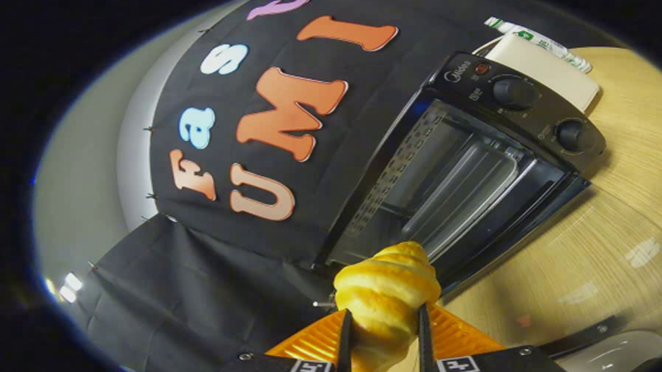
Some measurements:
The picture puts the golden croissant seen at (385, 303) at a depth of 11.4 centimeters.
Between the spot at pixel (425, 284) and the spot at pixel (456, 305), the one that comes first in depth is the spot at pixel (425, 284).
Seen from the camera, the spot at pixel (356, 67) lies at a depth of 67.8 centimeters.
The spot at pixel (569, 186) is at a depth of 13.0 centimeters.
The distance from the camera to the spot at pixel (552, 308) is 10.1 centimeters.
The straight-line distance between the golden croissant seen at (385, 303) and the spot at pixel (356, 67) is 75.7 centimeters.
